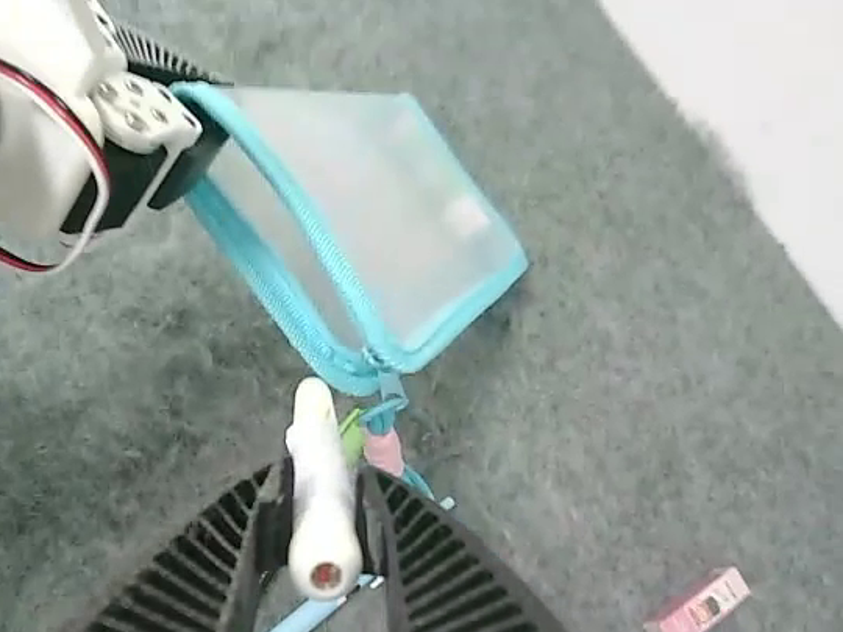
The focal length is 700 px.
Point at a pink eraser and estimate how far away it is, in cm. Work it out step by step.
Location: (695, 610)
Edge pixels: (688, 596), (711, 627)
Span in pixels = √((711 - 688)² + (627 - 596)²) = 39 px
True span ≈ 2.0 cm
Distance from the camera = focal length · true span / span in pixels = 700 · 2.0 / 39 = 35.9 cm
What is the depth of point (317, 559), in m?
0.118
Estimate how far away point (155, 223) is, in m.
0.359
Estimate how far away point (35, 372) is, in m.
0.320
